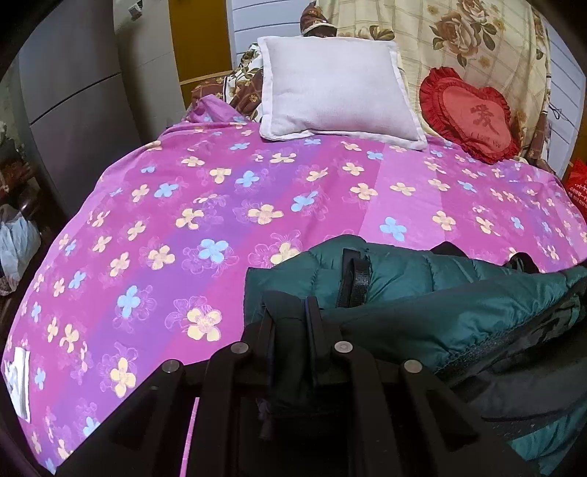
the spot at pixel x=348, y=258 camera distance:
0.185 m
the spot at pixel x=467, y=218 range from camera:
0.276 m
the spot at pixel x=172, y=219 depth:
0.293 m
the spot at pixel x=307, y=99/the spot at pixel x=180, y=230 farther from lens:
the spot at pixel x=307, y=99
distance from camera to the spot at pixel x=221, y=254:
0.247 m
